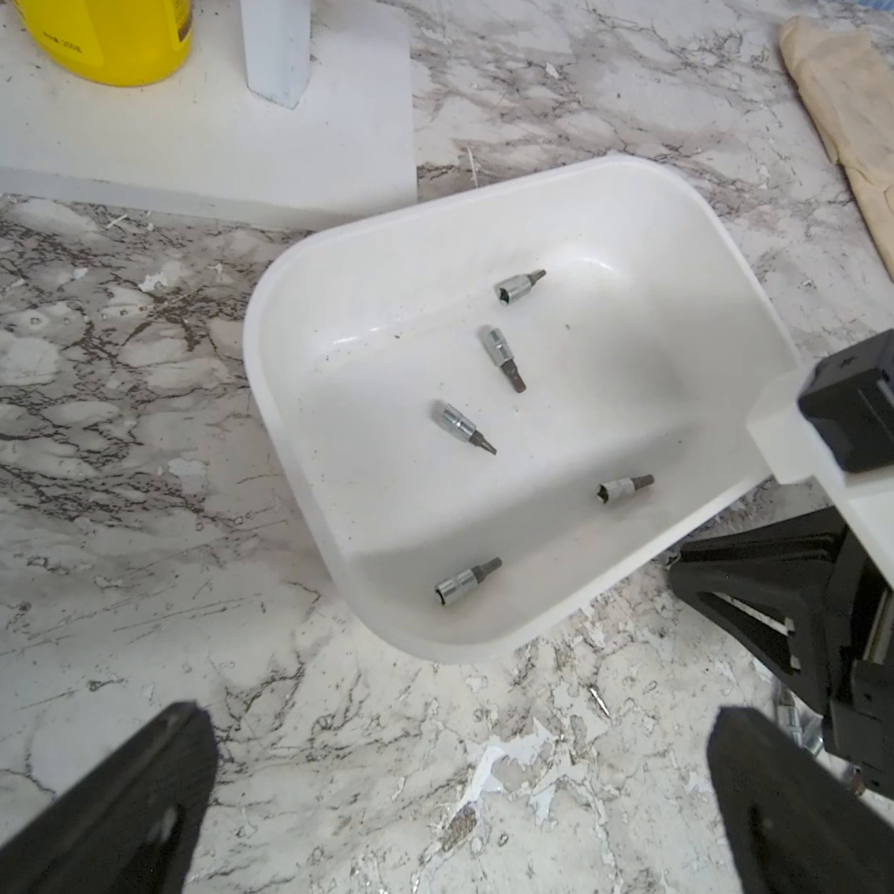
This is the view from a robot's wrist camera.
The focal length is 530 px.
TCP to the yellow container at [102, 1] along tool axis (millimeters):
205
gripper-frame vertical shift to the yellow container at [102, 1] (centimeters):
13.7 up
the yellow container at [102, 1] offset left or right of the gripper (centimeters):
14.6 to the left
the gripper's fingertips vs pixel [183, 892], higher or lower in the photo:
higher
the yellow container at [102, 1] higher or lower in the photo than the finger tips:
higher
